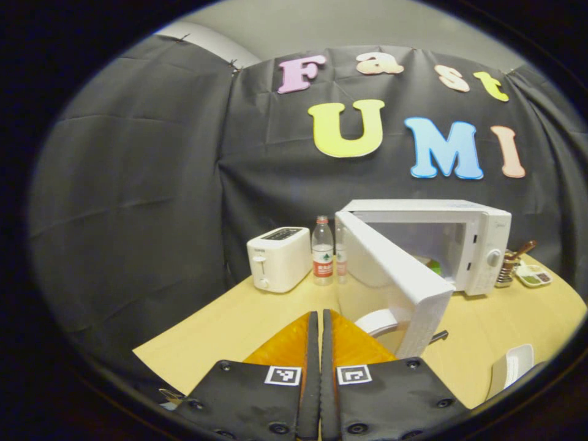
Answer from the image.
Prompt: Estimate the distance between the camera and the table @ <233, 324>. Tell me briefly.
Response: Close to 0.419 metres.

Prompt: Any idea how far the table @ <233, 324> is from point <209, 298>? Tell me briefly.
Response: Roughly 0.537 metres in a straight line.

Prompt: How far would I have to move to get from point <271, 281> to point <271, 223> in a straight line? Answer in a sentence.
Response: I get 0.435 metres.

Prompt: How far off is point <264, 195> from whoever took this picture? Answer in a sentence.
Response: The camera is 0.925 metres from point <264, 195>.

Prompt: How far into the scene is point <181, 175>, counting from the camera? Tell me briefly.
Response: Around 0.768 metres.

